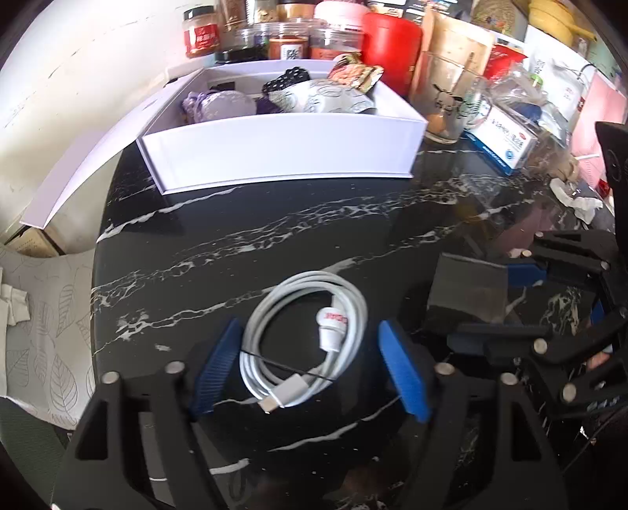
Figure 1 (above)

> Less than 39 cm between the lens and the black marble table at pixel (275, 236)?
yes
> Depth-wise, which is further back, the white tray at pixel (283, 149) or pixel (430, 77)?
pixel (430, 77)
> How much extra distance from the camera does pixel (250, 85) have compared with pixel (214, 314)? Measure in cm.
16.7 cm
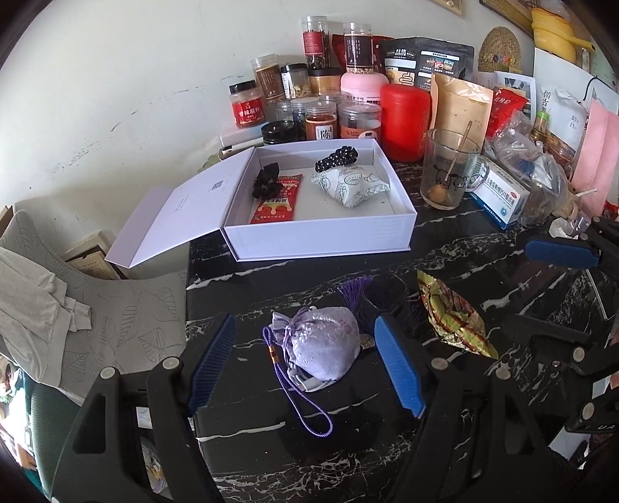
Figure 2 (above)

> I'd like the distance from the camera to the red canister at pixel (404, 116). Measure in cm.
36.9 cm
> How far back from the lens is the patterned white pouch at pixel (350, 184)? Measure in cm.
31.5 cm
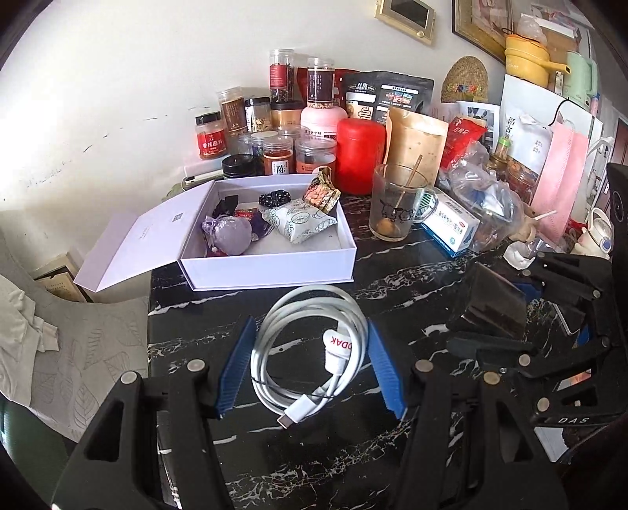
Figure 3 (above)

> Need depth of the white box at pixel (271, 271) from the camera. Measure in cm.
30.4 cm
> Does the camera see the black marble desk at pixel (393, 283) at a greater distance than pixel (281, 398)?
yes
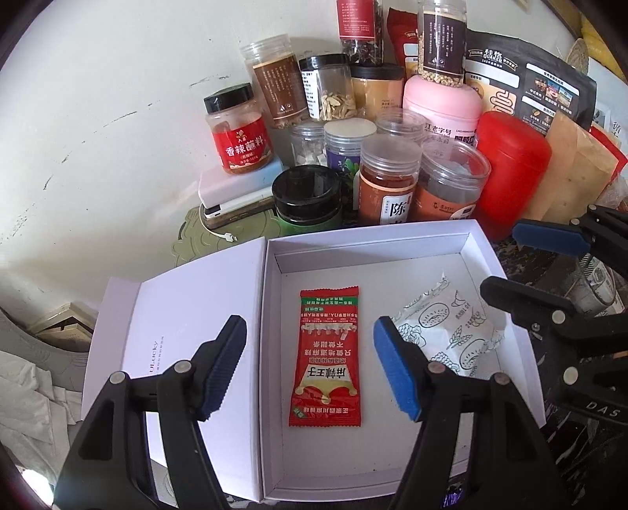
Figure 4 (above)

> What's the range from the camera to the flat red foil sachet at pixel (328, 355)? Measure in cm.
20.1 cm
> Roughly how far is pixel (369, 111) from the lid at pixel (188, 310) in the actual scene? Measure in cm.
30.9 cm
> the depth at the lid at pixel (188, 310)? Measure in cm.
21.3 cm
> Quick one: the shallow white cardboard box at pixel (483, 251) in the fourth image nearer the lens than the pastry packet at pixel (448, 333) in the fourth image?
no
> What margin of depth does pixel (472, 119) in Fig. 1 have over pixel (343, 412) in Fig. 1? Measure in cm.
16.0 cm
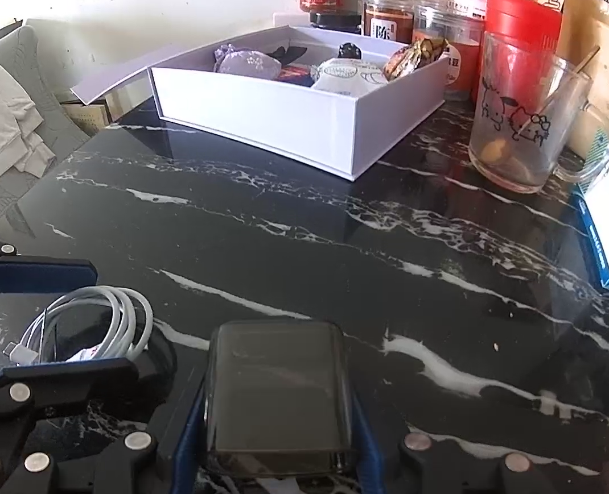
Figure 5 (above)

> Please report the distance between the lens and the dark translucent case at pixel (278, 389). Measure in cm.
9.0 cm
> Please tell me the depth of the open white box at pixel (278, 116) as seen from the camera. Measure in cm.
24.3 cm
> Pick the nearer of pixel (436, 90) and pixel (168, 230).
pixel (168, 230)
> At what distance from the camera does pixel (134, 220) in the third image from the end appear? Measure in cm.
44.9 cm
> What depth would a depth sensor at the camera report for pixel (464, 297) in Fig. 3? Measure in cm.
11.8 cm
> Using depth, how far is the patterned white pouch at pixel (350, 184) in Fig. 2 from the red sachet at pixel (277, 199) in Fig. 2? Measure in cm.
11.9 cm
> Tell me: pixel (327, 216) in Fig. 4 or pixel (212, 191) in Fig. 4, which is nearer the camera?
pixel (327, 216) in Fig. 4
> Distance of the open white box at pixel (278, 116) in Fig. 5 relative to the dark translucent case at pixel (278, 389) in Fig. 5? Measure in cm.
20.4 cm
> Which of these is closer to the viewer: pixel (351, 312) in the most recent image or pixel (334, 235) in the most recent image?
pixel (351, 312) in the most recent image
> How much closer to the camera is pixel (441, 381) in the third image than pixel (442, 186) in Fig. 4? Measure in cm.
14.3 cm
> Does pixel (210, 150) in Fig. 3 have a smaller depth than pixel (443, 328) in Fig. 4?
no
